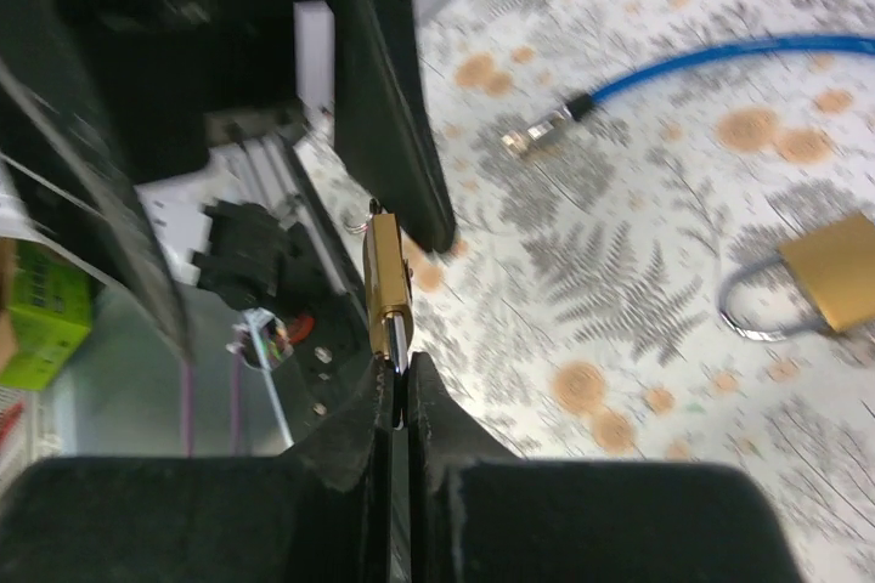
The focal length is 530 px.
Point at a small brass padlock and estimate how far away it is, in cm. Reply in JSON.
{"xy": [848, 267], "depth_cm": 32.4}
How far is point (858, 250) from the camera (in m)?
0.325
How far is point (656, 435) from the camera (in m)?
0.363
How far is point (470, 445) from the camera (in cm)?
8.2
